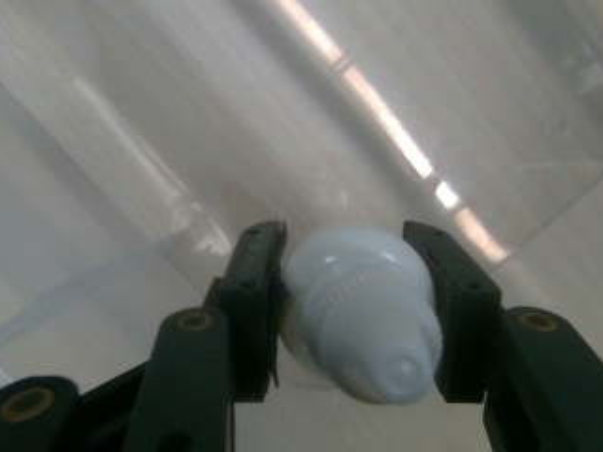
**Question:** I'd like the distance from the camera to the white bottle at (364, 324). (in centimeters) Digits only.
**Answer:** 6.5

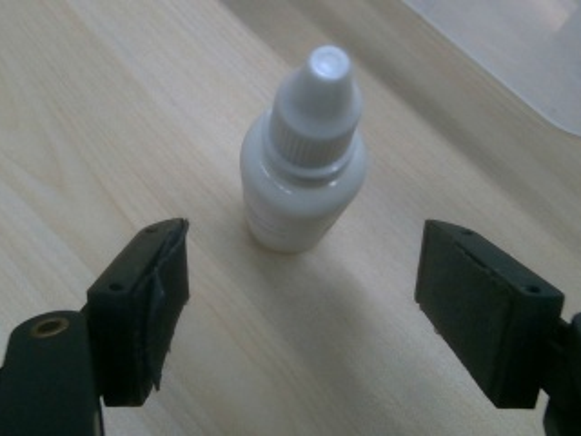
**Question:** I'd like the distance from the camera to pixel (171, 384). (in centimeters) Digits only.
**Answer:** 12.6

